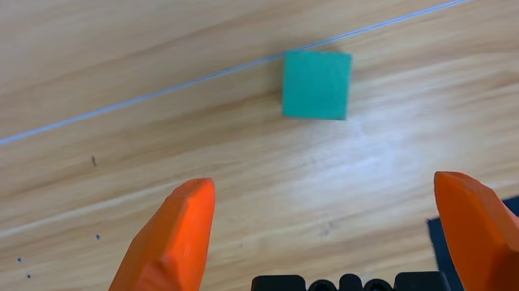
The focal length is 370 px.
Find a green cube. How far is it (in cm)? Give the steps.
Position in the image: (316, 76)
Opposite edges: (314, 118), (318, 52)
Apparent size = √((318 − 314)² + (118 − 52)²) = 66 px
Real size ≈ 3.9 cm
Distance = focal length × real size ÷ apparent size = 370 × 3.9 ÷ 66 = 21.9 cm
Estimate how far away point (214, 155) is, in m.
0.278
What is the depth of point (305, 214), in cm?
29.4
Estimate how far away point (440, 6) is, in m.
0.251
